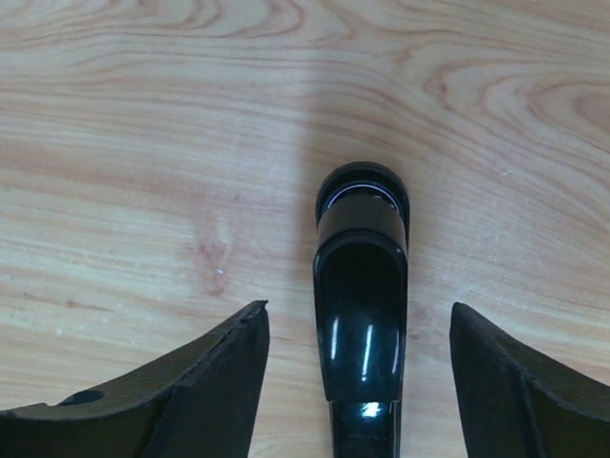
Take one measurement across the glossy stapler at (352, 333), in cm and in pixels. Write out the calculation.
True size ≈ 2.7 cm
Endpoints: (316, 333), (406, 335)
Size in the image = √((406 − 316)² + (335 − 333)²) = 90 px
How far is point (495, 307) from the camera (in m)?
0.197
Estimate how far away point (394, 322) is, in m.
0.131
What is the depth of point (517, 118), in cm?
17.0
